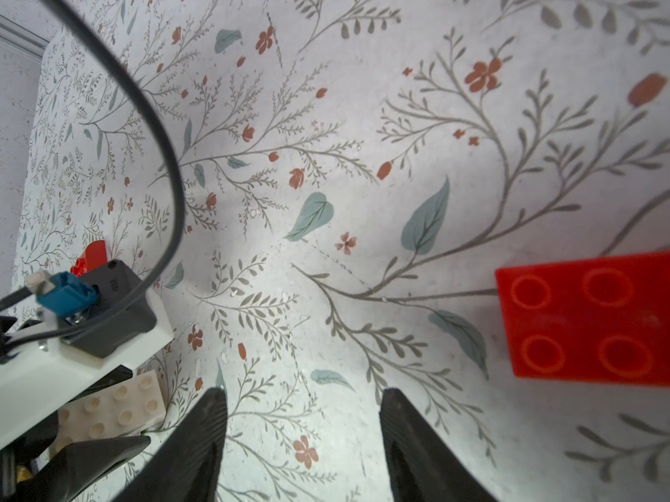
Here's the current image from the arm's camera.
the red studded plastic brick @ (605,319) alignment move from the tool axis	Right 7.9 centimetres, up 3.8 centimetres.
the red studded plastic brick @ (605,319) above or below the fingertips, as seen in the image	Above.
